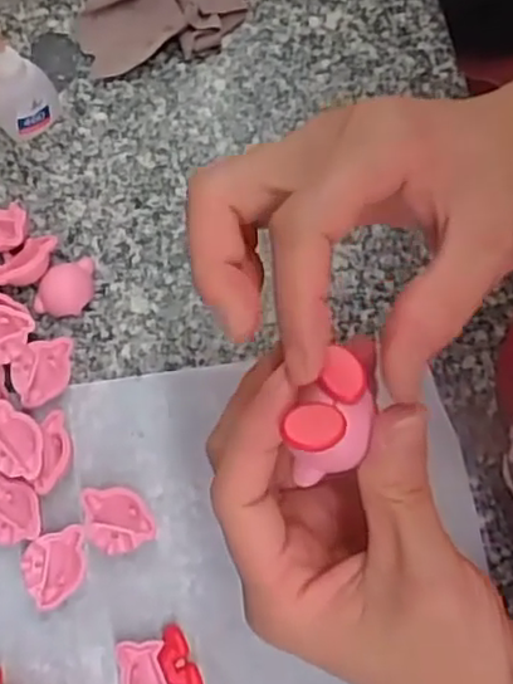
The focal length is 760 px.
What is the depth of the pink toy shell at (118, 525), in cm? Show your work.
Edges: (82, 523), (155, 523)
Physical size ≈ 3.5 cm
Size in pixels = 155 − 82 = 73 px
Distance from the camera = focal length × physical size / size in pixels = 760 × 3.5 / 73 = 36.4 cm
